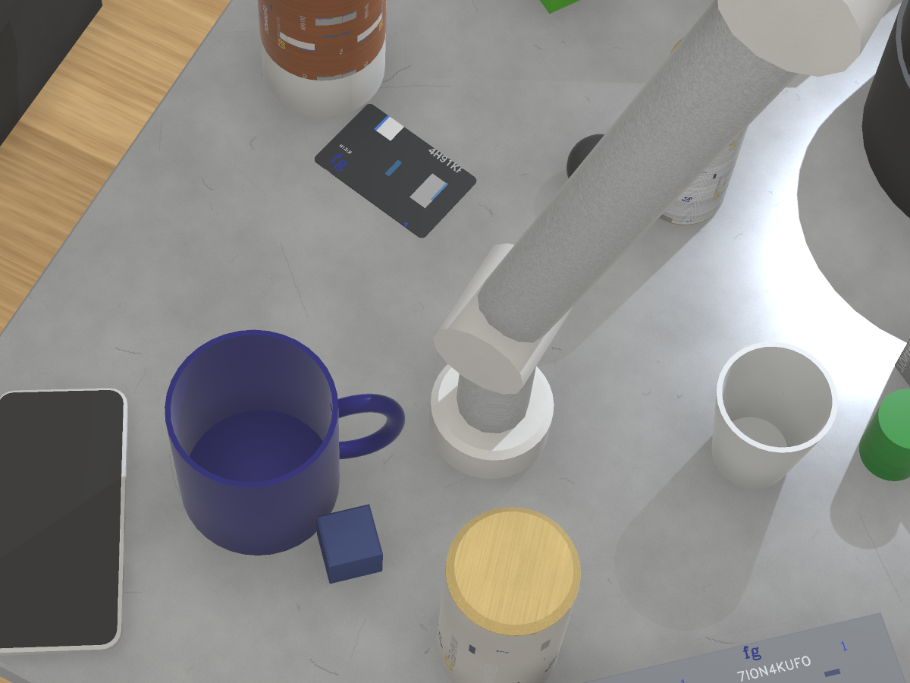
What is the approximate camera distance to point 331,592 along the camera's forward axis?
1070mm

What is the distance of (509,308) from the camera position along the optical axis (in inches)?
37.08

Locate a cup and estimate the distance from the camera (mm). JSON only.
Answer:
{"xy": [770, 412], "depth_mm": 1116}

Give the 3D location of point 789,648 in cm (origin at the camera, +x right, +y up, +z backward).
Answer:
(17.5, -16.0, -102.6)

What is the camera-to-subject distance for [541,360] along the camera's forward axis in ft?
3.736

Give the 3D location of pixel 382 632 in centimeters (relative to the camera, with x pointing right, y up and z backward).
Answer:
(-3.9, -15.7, -106.2)

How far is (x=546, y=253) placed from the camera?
88.2 cm

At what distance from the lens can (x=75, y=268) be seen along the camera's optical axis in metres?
1.151

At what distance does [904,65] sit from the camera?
1.127 m

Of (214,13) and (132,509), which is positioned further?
(214,13)

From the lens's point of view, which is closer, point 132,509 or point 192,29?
point 132,509

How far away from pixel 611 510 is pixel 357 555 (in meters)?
0.150

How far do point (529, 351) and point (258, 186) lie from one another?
276 mm

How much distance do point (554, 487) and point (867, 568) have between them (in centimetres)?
17.9

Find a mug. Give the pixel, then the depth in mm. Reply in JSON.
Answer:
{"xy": [263, 435], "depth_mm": 1105}

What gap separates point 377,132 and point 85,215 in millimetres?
183

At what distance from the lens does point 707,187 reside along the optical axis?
114.1cm

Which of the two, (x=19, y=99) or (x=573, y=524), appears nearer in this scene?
(x=573, y=524)

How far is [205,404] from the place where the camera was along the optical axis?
1076 millimetres
